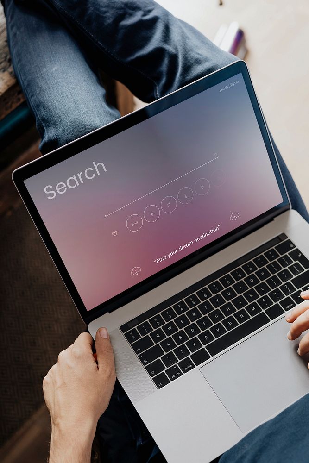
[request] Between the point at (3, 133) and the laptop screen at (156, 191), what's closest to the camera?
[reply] laptop screen at (156, 191)
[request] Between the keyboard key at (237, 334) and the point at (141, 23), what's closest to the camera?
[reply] keyboard key at (237, 334)
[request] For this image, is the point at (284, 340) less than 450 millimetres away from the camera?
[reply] no
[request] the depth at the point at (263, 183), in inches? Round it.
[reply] 35
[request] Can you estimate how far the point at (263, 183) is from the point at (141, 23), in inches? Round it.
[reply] 13
